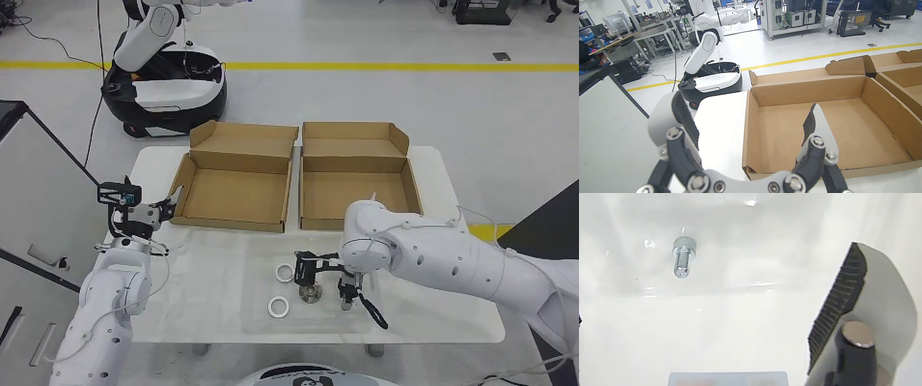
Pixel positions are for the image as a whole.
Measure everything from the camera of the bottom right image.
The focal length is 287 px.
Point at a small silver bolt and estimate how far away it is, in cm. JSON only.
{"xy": [680, 263], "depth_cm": 15.5}
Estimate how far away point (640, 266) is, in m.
0.170
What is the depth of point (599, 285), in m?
0.185
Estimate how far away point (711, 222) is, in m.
0.145
